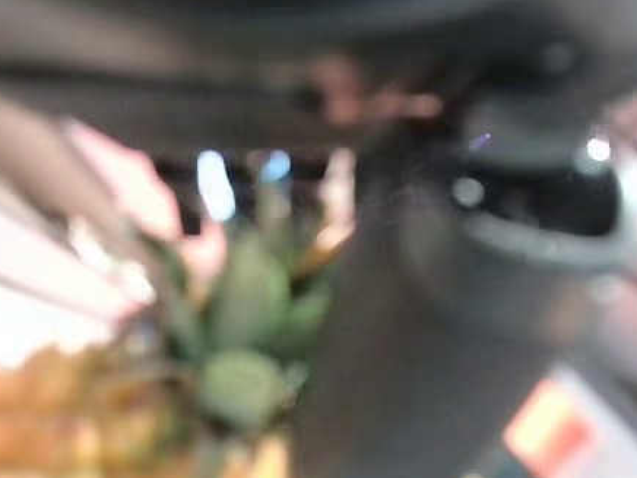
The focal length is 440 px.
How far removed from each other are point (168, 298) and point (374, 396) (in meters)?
0.093

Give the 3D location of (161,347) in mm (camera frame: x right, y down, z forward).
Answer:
(-56, 38, 149)

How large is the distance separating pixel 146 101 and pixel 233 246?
3.91 inches

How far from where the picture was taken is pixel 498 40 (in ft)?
0.155

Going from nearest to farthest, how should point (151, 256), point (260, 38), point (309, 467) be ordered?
point (260, 38), point (309, 467), point (151, 256)

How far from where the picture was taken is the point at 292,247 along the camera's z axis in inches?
5.15

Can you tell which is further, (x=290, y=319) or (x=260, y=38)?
(x=290, y=319)

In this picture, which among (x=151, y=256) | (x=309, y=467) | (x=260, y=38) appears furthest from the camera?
(x=151, y=256)

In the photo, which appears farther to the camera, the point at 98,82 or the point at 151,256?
the point at 151,256

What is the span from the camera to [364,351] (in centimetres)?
7.4

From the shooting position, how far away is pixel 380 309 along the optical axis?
6.8 cm

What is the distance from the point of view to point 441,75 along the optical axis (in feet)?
0.165

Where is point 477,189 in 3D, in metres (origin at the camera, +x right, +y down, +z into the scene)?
(0.020, -0.006, 0.059)

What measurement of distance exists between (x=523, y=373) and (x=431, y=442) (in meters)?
0.025

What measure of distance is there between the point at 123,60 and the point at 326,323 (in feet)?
0.190

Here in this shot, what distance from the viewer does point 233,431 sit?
14.0 cm

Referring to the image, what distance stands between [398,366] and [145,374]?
0.341 feet

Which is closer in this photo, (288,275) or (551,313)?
(551,313)

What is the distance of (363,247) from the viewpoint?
71 millimetres

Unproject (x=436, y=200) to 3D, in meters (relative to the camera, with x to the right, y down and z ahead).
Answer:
(0.014, -0.004, 0.056)

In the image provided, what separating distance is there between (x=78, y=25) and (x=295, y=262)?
9.2 centimetres

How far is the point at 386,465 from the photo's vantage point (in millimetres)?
88

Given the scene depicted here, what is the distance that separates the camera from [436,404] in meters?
0.072
